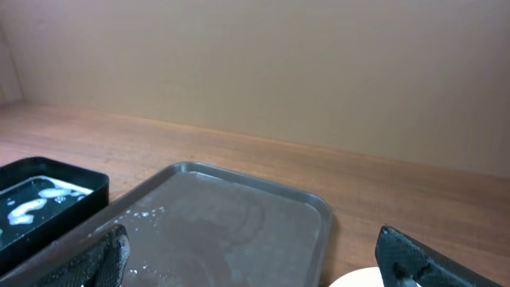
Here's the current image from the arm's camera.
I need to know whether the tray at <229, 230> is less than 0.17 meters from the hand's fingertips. nope
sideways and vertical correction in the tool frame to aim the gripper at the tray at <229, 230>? left: 0.034 meters, then down: 0.186 meters
